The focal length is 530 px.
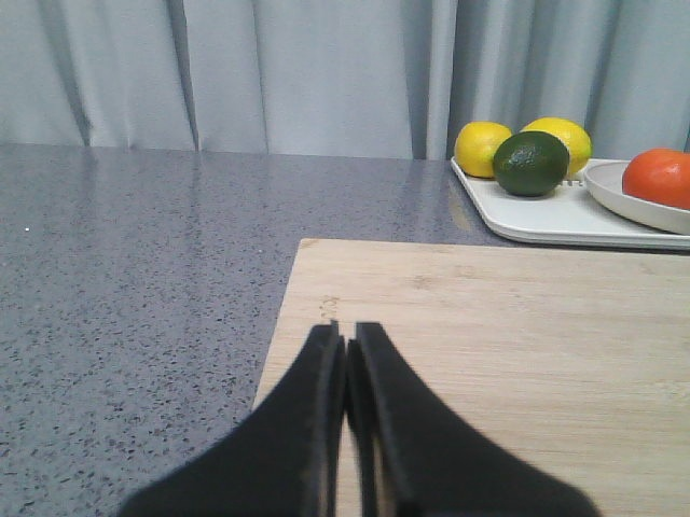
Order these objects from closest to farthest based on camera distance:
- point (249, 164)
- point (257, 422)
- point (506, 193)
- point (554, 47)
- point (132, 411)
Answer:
point (257, 422)
point (132, 411)
point (506, 193)
point (249, 164)
point (554, 47)

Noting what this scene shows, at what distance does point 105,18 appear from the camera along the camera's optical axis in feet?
2.045

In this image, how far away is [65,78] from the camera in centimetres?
65.2

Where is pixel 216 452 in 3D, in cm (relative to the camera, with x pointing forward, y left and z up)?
(6.8, 1.7, -2.8)

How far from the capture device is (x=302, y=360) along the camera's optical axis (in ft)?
0.334

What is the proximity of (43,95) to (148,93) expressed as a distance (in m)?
0.130

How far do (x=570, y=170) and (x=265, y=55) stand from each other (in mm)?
382

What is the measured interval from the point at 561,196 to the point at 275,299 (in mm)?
354

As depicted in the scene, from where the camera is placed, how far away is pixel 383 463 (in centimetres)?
7.2

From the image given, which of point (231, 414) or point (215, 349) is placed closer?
point (231, 414)

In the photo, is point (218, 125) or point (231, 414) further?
point (218, 125)

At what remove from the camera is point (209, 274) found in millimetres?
358

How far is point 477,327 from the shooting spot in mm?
274

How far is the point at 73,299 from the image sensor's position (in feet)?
1.049

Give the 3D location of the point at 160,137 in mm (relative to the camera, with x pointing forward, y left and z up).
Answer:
(679, 237, 125)

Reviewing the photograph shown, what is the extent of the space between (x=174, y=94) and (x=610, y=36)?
55.8 centimetres

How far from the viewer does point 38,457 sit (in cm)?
20.6

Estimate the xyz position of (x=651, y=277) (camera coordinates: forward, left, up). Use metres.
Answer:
(0.341, -0.195, -0.027)

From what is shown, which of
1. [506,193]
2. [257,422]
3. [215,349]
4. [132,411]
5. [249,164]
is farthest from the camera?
[249,164]

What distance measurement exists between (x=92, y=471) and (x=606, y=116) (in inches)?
28.62

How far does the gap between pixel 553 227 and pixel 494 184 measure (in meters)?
0.131

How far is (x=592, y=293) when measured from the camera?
12.48 inches

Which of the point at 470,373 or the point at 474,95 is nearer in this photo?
the point at 470,373
